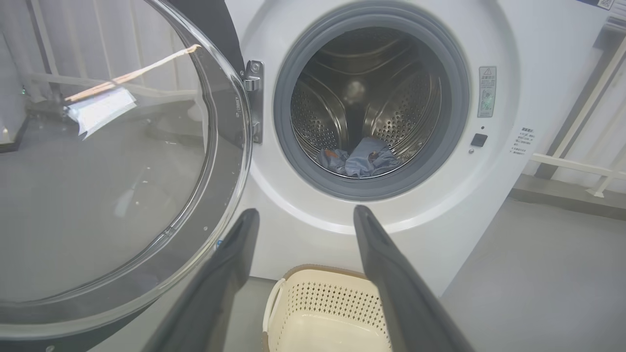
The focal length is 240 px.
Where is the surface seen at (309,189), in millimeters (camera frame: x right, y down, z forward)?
(-12, 1, 503)

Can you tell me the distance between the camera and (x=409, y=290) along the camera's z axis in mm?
61

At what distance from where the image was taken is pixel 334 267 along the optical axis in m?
0.55

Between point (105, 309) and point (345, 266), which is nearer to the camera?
point (105, 309)

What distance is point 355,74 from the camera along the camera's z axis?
703 mm

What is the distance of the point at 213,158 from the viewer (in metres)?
0.32

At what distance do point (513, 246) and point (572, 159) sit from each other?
95.4 cm

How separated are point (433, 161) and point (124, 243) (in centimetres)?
48.9

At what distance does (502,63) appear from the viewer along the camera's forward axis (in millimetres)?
359

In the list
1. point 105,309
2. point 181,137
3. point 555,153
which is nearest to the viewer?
point 105,309

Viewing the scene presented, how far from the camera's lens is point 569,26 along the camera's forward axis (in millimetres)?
312

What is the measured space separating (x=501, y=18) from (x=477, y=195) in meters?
0.29

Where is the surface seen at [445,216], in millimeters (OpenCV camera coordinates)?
(265, 57, 487)

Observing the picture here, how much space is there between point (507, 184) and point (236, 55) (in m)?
0.52

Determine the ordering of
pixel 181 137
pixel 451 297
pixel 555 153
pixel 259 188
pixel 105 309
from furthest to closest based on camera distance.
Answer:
pixel 555 153 → pixel 451 297 → pixel 259 188 → pixel 181 137 → pixel 105 309

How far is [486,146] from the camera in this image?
427mm

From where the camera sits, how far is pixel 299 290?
55.8 centimetres

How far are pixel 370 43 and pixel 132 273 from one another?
0.73 m

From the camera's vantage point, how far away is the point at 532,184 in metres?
1.38

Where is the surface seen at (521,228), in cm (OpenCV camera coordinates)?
(96.0, 18.0, 108.8)

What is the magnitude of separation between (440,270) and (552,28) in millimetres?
492

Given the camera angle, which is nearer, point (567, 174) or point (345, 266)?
point (345, 266)
